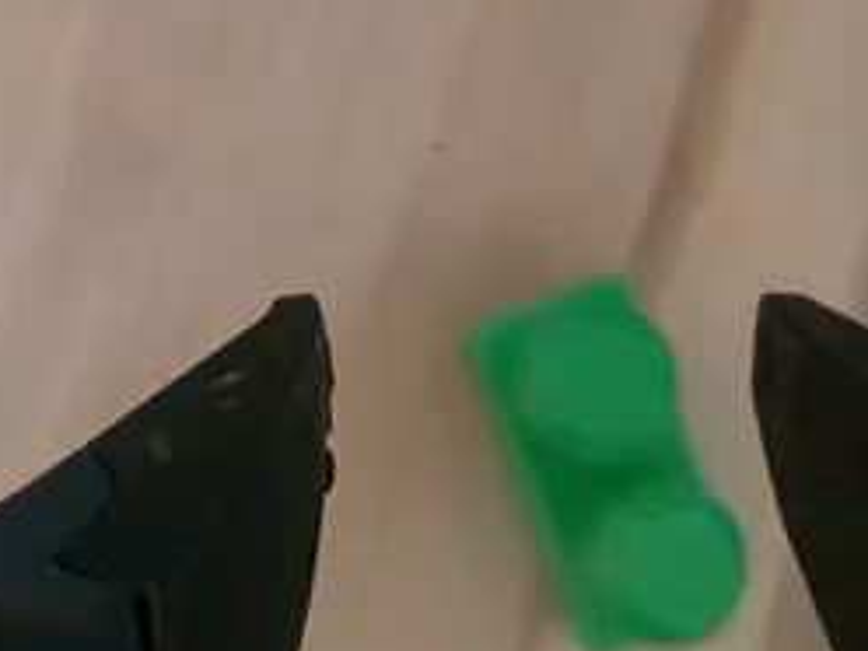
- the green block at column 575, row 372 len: 6.1 cm
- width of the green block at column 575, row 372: 3.0 cm
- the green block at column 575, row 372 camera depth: 18.9 cm
